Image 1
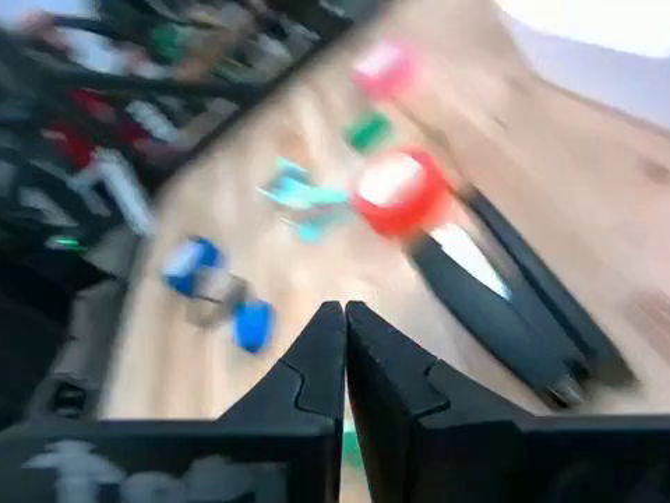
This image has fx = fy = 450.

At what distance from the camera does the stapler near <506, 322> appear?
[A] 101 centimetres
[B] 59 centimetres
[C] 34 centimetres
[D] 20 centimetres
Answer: D
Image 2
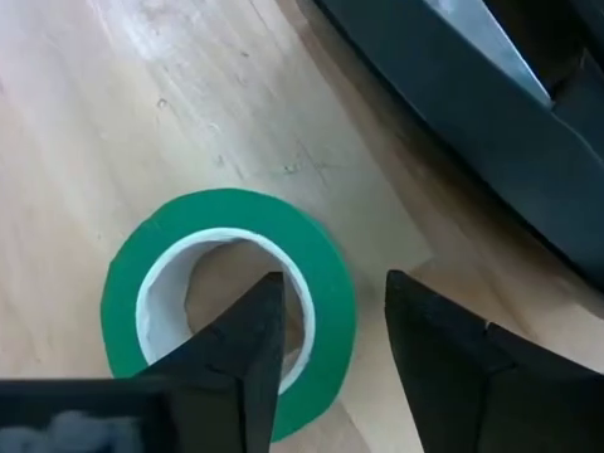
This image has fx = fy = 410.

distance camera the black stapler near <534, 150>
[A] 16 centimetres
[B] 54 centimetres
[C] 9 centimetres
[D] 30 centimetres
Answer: C
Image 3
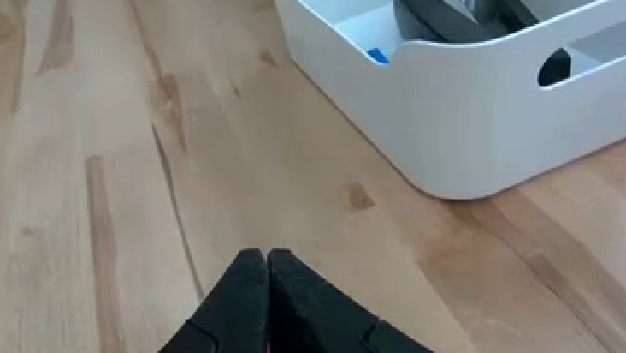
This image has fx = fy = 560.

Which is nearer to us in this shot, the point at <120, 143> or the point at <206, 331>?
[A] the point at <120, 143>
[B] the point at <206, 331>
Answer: B
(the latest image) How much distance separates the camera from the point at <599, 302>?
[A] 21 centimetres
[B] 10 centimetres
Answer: A
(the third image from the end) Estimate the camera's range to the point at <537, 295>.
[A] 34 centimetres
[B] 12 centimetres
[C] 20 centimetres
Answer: C
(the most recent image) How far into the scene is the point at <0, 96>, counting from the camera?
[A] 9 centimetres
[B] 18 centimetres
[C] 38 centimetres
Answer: C
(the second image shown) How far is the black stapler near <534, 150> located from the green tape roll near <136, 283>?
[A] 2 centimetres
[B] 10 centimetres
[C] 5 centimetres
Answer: B
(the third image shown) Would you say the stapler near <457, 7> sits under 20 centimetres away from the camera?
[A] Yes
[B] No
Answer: B
